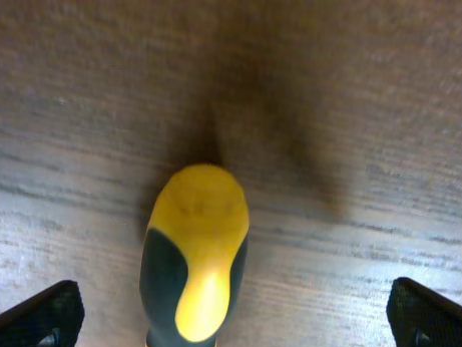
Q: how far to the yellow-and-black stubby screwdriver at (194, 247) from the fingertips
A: Distance is 0.025 m.
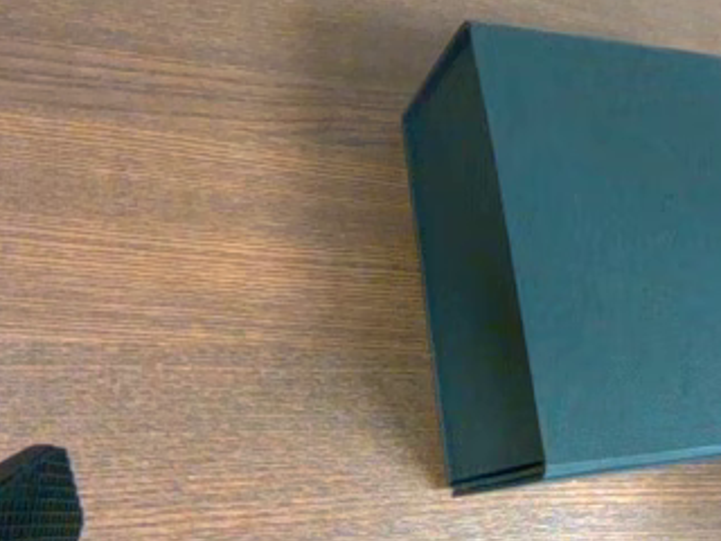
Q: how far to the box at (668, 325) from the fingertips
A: Distance is 0.207 m.
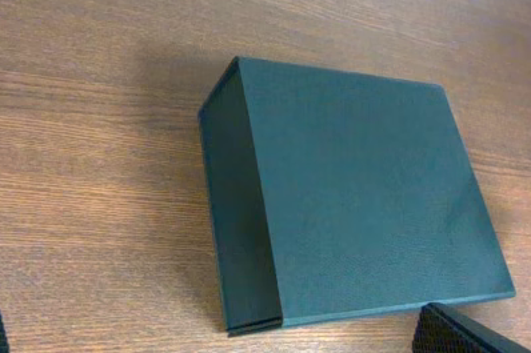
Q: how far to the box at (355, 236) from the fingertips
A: Distance is 0.208 m.
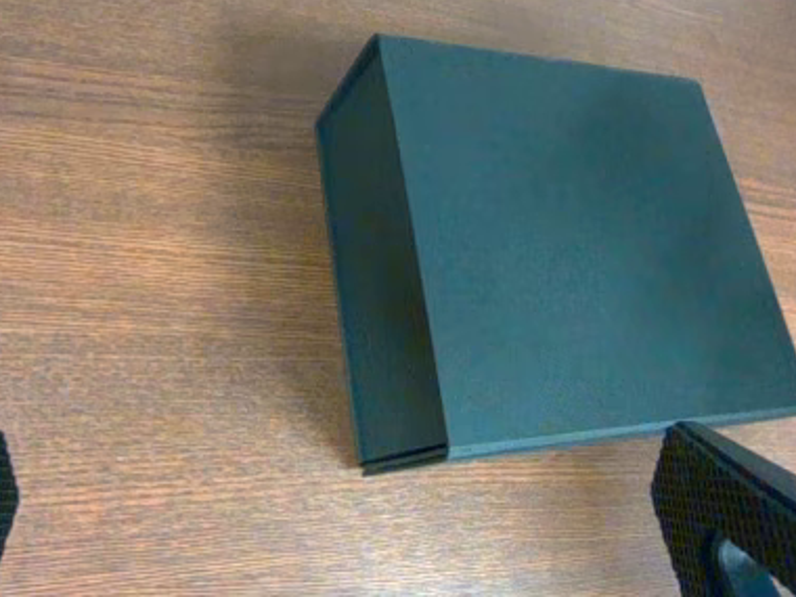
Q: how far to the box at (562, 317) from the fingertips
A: Distance is 0.207 m.
